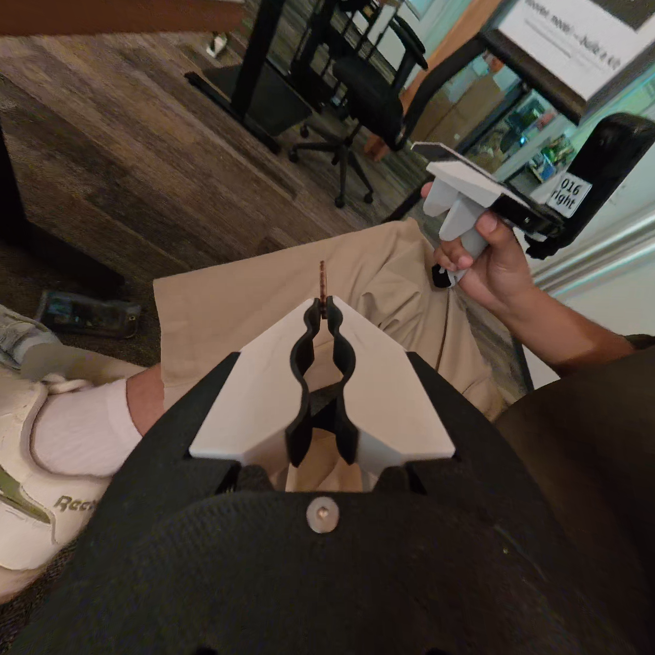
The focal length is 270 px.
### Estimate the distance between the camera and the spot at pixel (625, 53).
34.5 cm

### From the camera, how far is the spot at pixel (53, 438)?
18.7 cm

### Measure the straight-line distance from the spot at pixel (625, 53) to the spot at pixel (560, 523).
54.9 cm

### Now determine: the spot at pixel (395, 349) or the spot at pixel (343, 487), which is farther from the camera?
The spot at pixel (343, 487)

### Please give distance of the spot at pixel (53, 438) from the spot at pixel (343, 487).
21.5 cm

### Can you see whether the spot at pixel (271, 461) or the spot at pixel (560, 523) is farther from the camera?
The spot at pixel (560, 523)

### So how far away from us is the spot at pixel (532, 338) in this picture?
33.5 cm

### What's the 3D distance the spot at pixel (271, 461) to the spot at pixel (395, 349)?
5.4 cm

